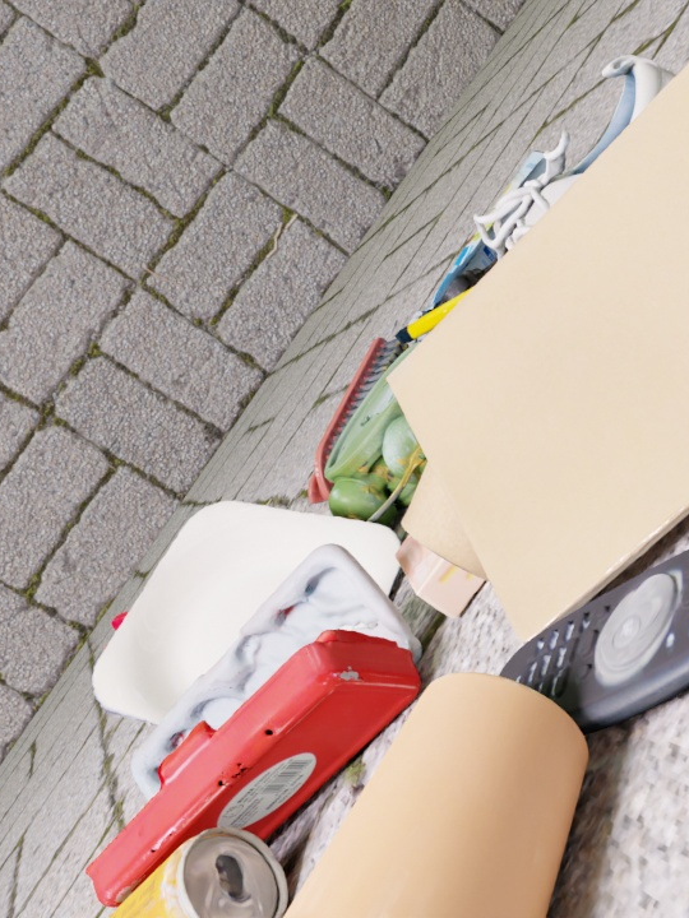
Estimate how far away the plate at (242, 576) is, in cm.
71.5
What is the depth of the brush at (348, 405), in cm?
93.4
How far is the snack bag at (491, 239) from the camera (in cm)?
97.2
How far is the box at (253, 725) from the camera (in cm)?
60.0
